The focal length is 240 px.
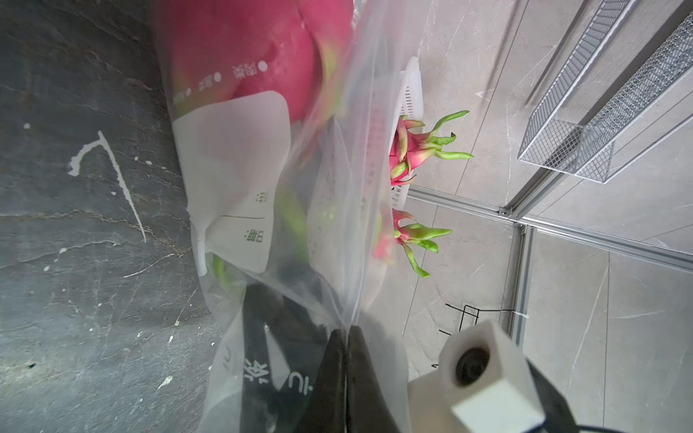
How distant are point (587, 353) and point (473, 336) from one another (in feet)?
2.917

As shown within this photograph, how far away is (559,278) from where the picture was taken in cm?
74.1

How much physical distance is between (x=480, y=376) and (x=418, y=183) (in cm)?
86.1

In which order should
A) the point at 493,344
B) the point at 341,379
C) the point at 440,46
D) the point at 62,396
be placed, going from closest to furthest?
the point at 341,379 < the point at 493,344 < the point at 62,396 < the point at 440,46

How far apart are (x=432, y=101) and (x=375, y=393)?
596 mm

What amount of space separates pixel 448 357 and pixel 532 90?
1.729ft

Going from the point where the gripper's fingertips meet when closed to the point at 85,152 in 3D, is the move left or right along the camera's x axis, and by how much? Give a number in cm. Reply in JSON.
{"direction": "left", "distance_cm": 13.8}

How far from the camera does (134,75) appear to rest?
0.456 feet

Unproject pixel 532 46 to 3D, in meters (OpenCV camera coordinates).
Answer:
(0.299, -0.241, 0.387)

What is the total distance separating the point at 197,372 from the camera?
0.789ft

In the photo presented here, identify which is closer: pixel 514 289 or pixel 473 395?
pixel 473 395

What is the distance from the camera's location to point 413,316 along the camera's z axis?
81.1 cm

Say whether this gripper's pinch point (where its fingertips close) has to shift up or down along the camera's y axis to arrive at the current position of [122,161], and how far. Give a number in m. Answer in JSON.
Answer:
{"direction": "up", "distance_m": 0.076}

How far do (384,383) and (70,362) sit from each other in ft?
0.616

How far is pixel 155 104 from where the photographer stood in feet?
0.499

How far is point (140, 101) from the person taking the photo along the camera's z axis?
14.4 cm

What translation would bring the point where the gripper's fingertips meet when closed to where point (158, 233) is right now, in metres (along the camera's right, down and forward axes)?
(-0.134, -0.033, 0.078)

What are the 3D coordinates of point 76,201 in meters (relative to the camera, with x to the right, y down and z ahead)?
(-0.145, -0.003, 0.130)

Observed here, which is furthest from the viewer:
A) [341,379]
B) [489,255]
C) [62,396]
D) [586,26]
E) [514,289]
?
[489,255]

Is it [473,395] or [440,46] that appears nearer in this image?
[473,395]

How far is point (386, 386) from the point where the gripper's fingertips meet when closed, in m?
0.024

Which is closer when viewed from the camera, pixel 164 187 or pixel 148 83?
pixel 148 83

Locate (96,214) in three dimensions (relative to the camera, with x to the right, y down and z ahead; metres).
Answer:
(-0.143, 0.004, 0.139)

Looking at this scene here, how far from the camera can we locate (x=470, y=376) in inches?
3.70

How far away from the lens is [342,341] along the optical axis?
0.085 m

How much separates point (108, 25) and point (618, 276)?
112.8cm

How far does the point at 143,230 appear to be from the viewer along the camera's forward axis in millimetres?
163
